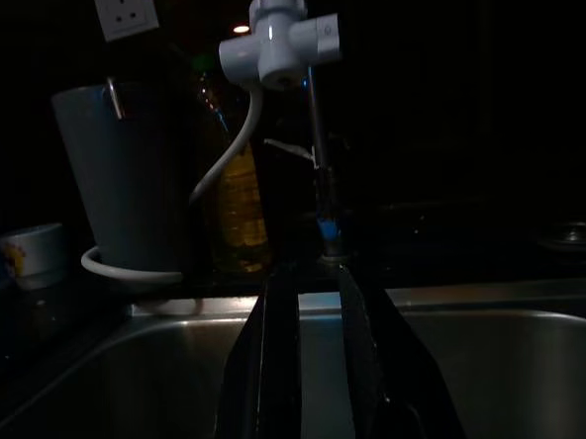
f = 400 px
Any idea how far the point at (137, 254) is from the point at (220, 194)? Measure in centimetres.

Close to 12.1 centimetres.

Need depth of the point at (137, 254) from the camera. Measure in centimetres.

It's about 46.1 centimetres away.

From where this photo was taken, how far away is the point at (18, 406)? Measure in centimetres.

32.9 centimetres, roughly.

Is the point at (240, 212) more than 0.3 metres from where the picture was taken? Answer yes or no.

Yes

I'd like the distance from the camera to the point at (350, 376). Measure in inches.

The depth is 3.0 inches.

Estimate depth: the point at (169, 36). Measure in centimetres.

48.1 centimetres or so.

